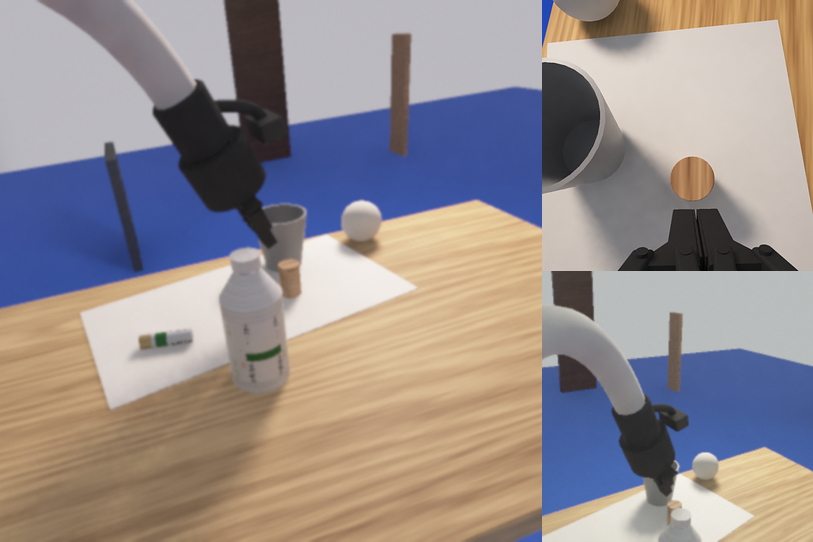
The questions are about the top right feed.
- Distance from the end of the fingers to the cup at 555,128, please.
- 6.0 inches
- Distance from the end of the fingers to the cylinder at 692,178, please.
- 1.9 inches
